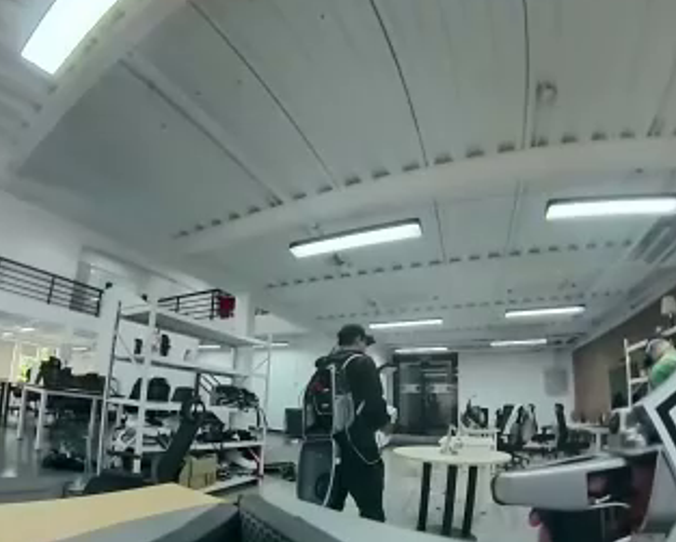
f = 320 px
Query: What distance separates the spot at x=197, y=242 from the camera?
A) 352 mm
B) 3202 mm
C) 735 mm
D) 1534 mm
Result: B) 3202 mm
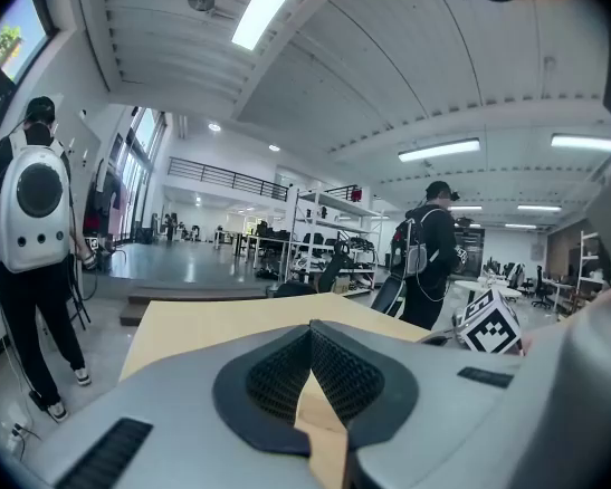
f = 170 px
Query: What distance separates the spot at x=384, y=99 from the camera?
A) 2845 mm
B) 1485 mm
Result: B) 1485 mm
